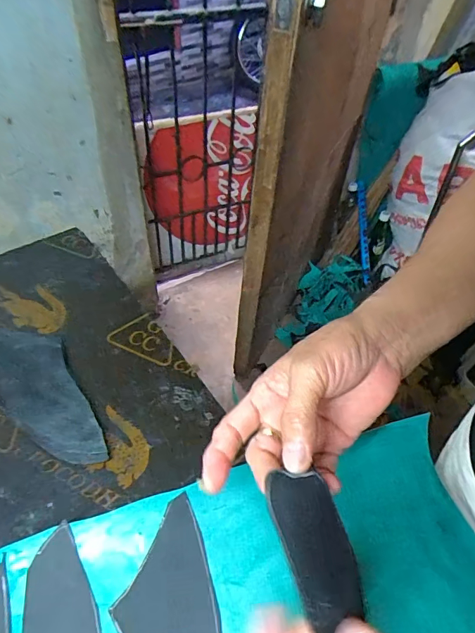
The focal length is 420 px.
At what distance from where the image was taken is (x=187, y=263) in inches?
68.64

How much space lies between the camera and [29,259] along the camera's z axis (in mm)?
545

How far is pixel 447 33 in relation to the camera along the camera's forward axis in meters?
1.221

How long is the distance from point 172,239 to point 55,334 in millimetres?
1233

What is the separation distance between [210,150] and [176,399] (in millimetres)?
1214

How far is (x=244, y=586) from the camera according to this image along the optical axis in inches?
12.08

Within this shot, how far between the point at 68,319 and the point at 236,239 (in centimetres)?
132.7

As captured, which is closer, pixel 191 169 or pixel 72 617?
pixel 72 617

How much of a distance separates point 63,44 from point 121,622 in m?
1.030

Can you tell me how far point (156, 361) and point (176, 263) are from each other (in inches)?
51.79

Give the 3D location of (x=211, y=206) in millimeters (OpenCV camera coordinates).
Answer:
(-98, -413, 1606)

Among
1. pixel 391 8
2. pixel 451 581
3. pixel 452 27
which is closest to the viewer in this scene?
pixel 451 581

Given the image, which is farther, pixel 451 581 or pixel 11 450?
pixel 11 450

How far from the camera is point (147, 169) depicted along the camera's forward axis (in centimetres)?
139.8

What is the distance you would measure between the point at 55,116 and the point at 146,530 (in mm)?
918

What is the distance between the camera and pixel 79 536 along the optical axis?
1.057 feet

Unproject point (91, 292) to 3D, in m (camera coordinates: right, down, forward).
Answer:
(-0.176, -0.029, 0.508)

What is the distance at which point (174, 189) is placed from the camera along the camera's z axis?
1.501 meters

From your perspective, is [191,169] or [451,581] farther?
[191,169]

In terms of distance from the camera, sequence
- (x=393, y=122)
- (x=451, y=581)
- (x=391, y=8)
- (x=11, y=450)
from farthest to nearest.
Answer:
(x=393, y=122) > (x=391, y=8) > (x=11, y=450) > (x=451, y=581)

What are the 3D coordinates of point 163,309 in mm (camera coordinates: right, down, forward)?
(-265, -24, 1510)

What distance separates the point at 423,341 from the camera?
288 millimetres

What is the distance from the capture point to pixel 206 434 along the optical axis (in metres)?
0.397
